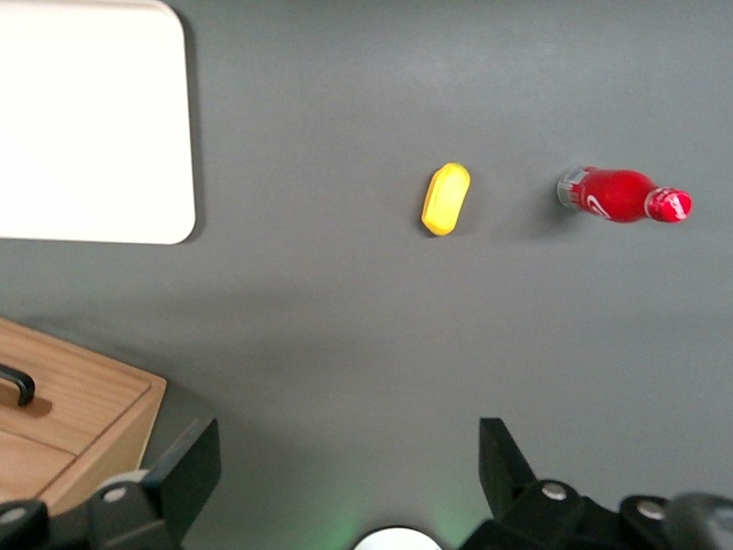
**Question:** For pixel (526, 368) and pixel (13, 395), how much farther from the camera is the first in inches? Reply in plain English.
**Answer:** I'd say 5.4 inches.

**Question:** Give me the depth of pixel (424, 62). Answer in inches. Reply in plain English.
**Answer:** The camera is 19.3 inches from pixel (424, 62).

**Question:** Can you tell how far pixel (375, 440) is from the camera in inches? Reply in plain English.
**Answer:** Maybe 24.2 inches.

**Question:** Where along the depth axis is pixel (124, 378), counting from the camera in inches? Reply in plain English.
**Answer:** Depth: 21.2 inches.

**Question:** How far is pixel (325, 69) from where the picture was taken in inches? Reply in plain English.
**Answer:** 19.4 inches.

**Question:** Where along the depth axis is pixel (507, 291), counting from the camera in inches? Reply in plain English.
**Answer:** 22.1 inches or so.

